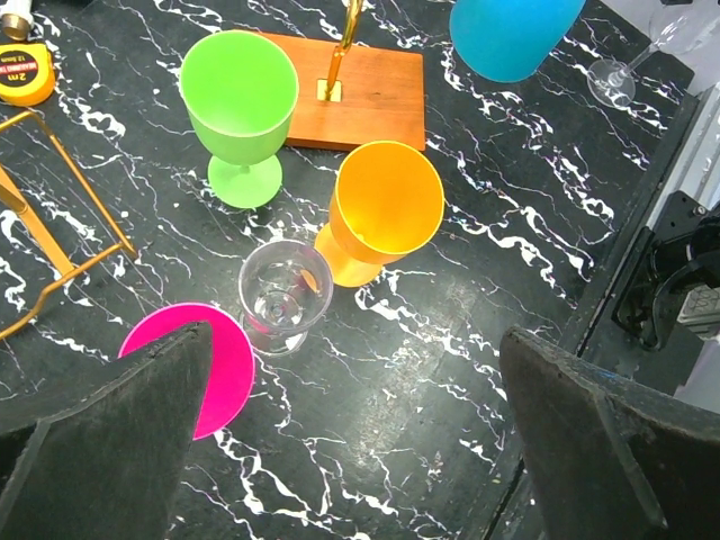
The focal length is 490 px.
How far is the spot at (89, 56) from me, looking through this camera? Round it.

Around 50 centimeters

How far is the spot at (62, 334) from me, looking through this camera? Round it.

Around 44 centimeters

How far is the spot at (677, 126) from me, looking through this camera? Round it.

Around 65 centimeters

How far is the spot at (365, 29) from me, looking through this camera? Round it.

Around 57 centimeters

